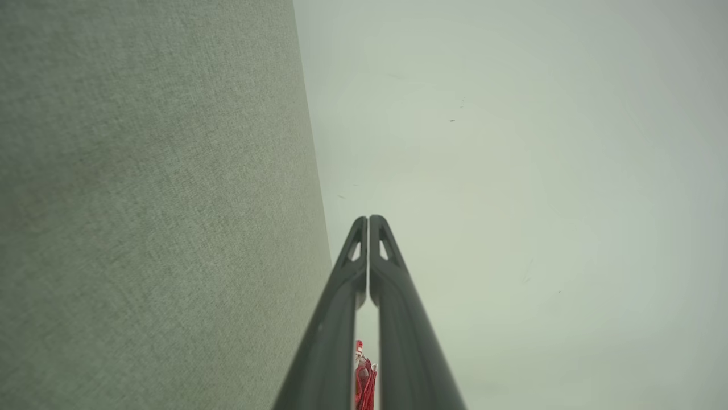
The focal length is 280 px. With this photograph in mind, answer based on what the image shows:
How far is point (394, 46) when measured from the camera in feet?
1.366

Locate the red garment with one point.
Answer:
(364, 378)

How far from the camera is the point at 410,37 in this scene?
1.377 feet
